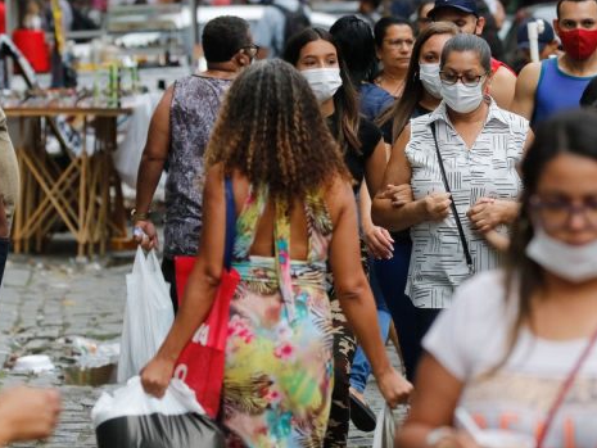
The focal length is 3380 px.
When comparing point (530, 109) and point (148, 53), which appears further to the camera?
point (148, 53)

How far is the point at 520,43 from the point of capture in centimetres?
2787

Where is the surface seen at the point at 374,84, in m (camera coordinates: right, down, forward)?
(0.39, -0.72, 17.46)

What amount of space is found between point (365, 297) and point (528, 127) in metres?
2.95

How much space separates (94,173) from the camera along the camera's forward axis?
27.7 metres

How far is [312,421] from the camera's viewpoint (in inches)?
409

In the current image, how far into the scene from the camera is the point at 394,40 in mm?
18227

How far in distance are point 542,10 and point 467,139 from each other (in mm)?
30514

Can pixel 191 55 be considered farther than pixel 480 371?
Yes

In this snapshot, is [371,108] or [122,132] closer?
[371,108]

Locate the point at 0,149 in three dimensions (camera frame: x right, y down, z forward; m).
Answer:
(-1.34, -0.34, 15.27)

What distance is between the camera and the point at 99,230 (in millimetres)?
28009

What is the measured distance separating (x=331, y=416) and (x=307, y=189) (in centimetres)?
198

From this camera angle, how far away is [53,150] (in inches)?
1148

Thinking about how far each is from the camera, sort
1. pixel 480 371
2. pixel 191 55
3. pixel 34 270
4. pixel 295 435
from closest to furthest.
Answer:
pixel 480 371 → pixel 295 435 → pixel 34 270 → pixel 191 55

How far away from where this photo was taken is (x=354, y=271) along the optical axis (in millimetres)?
10632

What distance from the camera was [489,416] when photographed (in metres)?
6.91

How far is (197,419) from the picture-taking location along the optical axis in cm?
1007

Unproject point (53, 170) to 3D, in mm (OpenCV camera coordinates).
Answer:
(-2046, -450, 28231)

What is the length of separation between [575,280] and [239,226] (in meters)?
3.51

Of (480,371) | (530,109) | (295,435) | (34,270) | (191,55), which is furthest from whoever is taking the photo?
(191,55)

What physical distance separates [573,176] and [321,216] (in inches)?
146

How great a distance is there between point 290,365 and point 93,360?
10.1 meters
